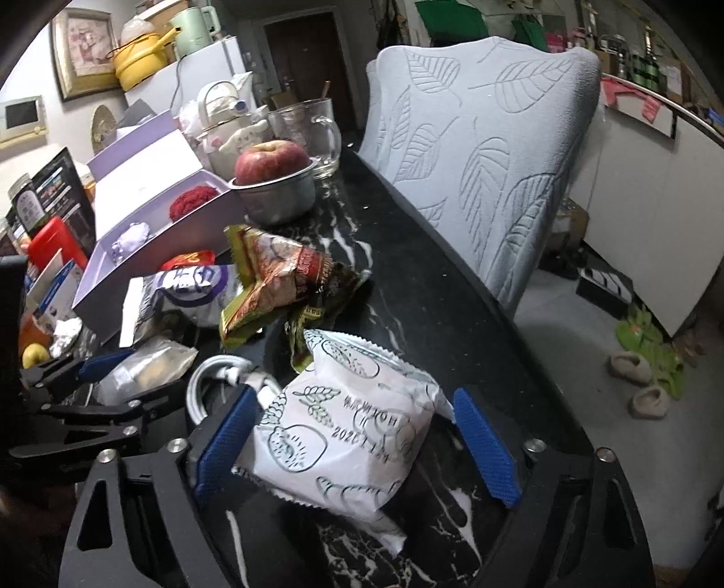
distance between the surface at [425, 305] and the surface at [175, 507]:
0.166 m
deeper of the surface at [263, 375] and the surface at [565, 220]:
the surface at [565, 220]
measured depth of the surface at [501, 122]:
0.245 m
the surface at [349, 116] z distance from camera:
3.182 m
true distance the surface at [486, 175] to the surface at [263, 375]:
0.324 m
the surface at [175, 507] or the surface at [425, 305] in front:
the surface at [175, 507]
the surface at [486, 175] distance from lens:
0.287 m
